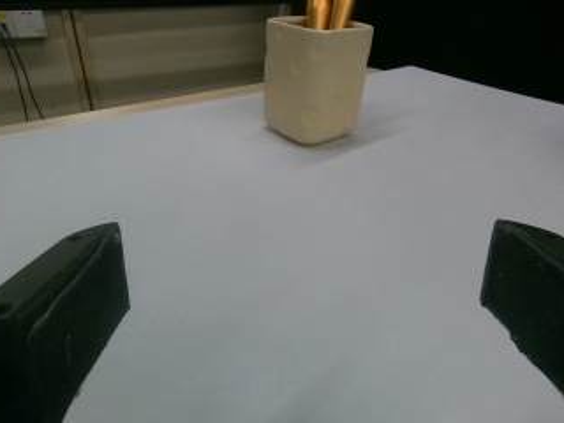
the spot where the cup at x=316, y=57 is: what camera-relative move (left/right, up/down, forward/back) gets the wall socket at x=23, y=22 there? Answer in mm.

right 797 millimetres, down 454 millimetres, back 843 millimetres

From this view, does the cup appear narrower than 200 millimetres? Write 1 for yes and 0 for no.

1

